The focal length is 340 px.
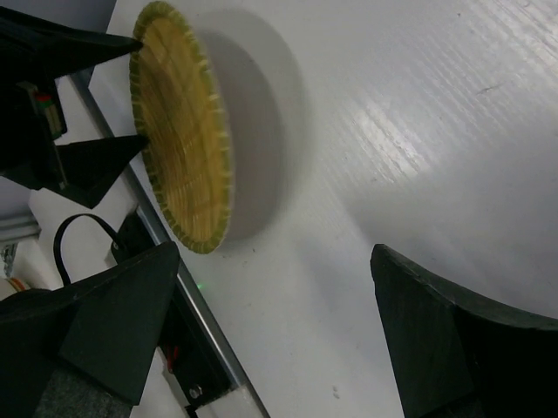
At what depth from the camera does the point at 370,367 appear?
214 mm

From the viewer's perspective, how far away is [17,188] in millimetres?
507

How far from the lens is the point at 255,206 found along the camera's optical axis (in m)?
0.25

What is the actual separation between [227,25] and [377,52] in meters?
0.11

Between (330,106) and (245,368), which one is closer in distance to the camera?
(330,106)

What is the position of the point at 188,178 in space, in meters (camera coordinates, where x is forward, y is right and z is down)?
(0.259, -0.074, -0.022)

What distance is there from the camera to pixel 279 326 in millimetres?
257

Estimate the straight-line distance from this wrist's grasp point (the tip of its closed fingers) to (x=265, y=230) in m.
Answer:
0.10

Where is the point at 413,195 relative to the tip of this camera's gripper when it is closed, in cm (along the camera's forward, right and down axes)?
(2.9, 7.2, -2.5)

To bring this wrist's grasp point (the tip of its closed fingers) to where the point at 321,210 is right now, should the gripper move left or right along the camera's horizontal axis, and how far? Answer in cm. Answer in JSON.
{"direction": "right", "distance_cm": 2.7}

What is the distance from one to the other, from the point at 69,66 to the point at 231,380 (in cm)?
26.6

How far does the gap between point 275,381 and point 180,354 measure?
11.4 centimetres

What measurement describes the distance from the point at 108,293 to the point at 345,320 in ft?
0.53

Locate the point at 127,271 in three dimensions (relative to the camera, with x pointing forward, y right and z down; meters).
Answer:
(0.105, -0.049, 0.020)

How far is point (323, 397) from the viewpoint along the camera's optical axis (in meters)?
0.24

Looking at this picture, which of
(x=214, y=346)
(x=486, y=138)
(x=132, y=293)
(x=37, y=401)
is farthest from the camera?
(x=214, y=346)

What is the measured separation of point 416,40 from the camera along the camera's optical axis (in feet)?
0.54

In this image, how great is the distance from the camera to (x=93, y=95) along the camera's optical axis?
1.216ft

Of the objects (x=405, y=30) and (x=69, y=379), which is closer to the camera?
(x=69, y=379)

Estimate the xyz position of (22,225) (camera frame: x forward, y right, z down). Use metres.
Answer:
(0.532, -0.414, 0.029)

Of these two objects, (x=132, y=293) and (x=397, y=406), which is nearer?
(x=132, y=293)

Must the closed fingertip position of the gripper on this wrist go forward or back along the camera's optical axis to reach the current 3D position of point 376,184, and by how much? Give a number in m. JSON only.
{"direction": "forward", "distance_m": 0.040}

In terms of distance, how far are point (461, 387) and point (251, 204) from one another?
194 mm

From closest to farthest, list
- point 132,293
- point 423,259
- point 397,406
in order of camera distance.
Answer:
point 132,293
point 423,259
point 397,406

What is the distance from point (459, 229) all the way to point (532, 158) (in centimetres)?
4.4

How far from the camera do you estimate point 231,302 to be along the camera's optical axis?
287 millimetres

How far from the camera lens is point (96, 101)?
369 millimetres
